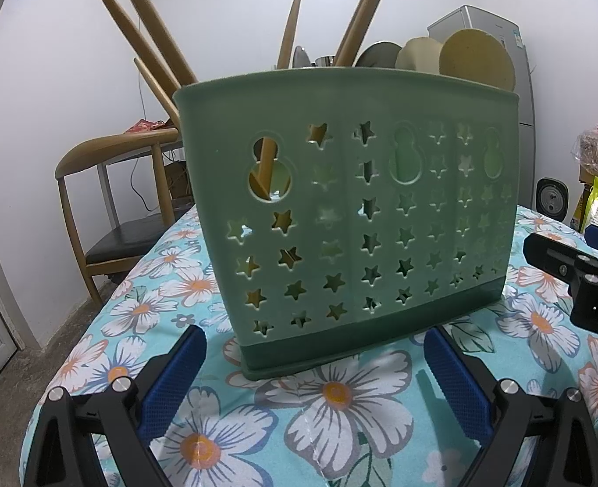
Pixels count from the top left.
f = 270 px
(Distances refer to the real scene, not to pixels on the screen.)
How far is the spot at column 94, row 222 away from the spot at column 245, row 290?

196.0 centimetres.

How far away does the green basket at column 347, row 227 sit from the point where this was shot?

11.2 centimetres.

